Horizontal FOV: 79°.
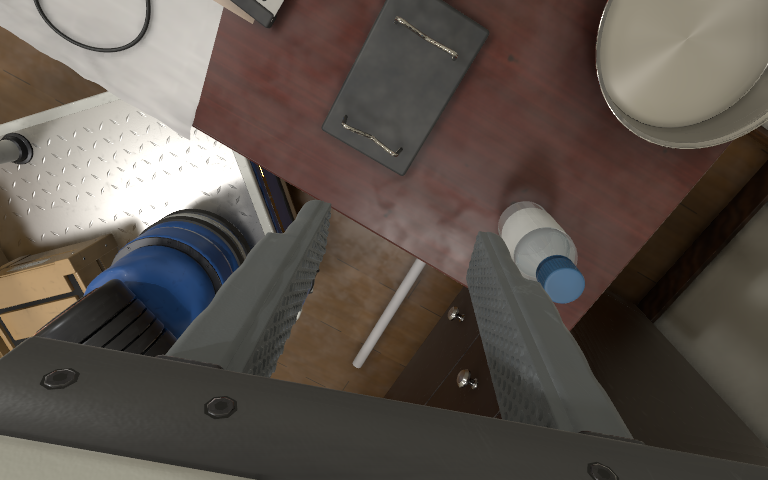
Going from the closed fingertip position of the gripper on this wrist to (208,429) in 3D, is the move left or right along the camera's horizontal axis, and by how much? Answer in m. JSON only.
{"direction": "left", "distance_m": 0.032}

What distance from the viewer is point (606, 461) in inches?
2.88

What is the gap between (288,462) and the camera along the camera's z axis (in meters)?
0.06

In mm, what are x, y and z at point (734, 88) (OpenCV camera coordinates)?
(263, -114, 349)

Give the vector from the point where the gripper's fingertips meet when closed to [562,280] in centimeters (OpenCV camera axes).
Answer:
(10.6, 2.5, 8.6)

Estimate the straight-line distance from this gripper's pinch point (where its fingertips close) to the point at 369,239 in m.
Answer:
0.99

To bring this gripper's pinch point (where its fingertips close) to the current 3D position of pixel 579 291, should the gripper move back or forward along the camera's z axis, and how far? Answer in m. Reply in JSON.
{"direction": "forward", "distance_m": 0.088}

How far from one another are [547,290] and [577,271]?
22 millimetres

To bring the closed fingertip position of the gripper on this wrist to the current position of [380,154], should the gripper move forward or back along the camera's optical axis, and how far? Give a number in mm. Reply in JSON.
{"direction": "forward", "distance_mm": 178}

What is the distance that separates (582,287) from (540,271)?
0.03m

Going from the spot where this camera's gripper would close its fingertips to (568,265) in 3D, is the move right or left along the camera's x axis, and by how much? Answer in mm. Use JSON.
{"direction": "right", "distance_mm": 109}

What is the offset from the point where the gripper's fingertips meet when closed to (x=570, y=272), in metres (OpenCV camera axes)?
(0.110, 0.020, 0.084)

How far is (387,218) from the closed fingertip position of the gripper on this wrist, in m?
0.21

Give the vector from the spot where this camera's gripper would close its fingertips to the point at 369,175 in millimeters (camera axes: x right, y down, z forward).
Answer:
(-20, -56, 193)

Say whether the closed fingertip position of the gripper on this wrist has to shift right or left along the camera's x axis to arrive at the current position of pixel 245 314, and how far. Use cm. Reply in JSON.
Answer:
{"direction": "left", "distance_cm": 4.0}

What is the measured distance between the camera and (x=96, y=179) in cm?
89.5

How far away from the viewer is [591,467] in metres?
0.07

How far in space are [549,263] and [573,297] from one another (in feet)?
0.09

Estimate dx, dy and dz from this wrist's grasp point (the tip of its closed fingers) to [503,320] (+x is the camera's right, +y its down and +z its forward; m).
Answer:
(0.029, 0.024, -0.065)

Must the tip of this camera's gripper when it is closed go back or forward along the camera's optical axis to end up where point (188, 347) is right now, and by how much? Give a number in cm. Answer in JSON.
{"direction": "back", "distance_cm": 11.1}
